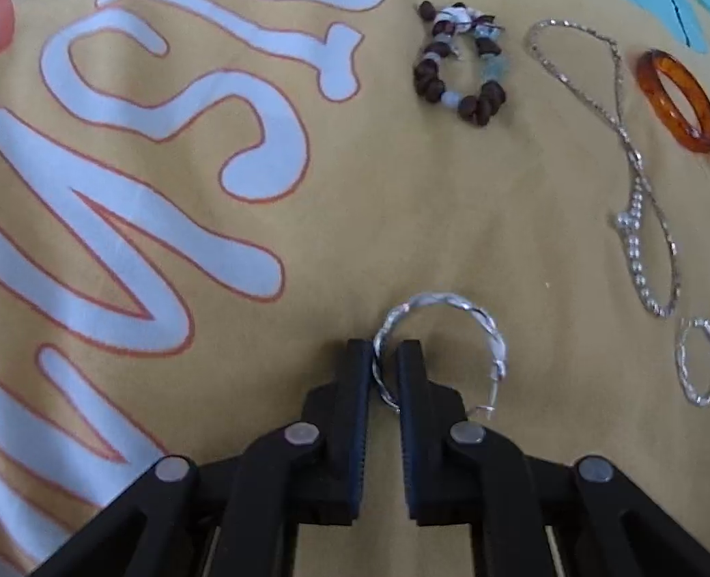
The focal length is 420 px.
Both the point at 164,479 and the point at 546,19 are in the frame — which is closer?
the point at 164,479

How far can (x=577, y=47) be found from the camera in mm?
171

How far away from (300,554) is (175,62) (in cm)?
14.7

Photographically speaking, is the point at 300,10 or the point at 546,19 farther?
the point at 546,19

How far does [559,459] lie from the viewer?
0.358 ft

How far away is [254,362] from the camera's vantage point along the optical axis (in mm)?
97

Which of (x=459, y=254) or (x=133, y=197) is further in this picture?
(x=459, y=254)

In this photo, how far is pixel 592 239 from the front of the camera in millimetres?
137

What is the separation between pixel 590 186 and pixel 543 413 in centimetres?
9.2

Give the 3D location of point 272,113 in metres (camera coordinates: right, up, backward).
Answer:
(-0.026, 0.053, -0.120)

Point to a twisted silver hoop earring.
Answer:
(457, 313)

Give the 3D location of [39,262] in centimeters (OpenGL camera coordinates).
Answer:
(-8.2, 0.4, -8.6)

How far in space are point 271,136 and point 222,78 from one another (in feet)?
0.095

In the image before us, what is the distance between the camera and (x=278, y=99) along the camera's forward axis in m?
0.122

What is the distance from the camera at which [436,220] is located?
124mm

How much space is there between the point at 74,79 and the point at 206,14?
0.054 metres

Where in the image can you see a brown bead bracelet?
(460, 61)

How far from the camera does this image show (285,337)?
101mm

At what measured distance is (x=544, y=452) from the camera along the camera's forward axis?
0.109 meters
